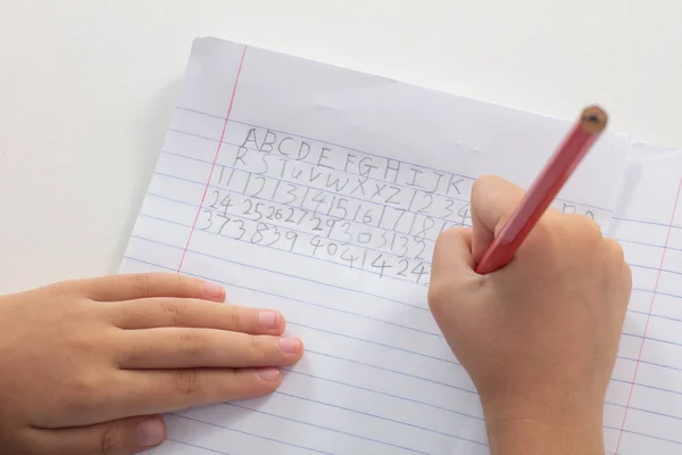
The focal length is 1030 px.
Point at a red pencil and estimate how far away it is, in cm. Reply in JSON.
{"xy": [545, 189], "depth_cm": 30.1}
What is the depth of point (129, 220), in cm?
41.1
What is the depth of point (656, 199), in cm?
39.4
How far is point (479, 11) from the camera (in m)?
0.41
